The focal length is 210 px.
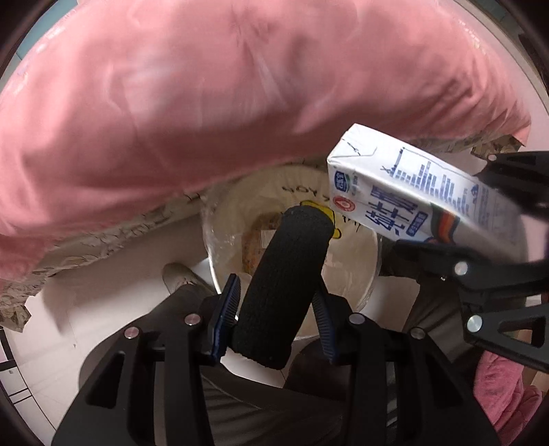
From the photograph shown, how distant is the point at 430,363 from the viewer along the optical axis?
0.049 metres

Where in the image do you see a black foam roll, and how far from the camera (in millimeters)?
[281, 288], 91 millimeters

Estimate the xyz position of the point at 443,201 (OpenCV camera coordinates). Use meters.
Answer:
(0.076, -0.012, 0.073)

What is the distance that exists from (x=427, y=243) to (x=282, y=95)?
0.388 ft

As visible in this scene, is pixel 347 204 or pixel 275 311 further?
pixel 347 204

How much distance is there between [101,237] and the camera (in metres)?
0.211

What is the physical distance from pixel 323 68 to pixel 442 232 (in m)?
0.116

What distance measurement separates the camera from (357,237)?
1.087 ft

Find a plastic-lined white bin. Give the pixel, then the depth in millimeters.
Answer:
(343, 281), 347 millimeters

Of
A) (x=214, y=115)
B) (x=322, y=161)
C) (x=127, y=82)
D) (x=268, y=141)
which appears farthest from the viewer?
(x=322, y=161)

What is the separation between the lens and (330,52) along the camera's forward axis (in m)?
0.092

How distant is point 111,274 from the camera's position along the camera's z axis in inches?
19.82

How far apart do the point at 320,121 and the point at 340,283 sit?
0.293m

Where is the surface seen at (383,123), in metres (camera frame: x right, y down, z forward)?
(0.095, -0.093, 0.154)

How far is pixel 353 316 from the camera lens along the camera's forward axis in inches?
3.11

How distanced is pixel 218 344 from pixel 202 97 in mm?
118

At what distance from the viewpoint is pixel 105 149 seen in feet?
0.279

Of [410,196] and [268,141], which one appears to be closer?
[410,196]

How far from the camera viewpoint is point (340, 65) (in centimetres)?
10.0
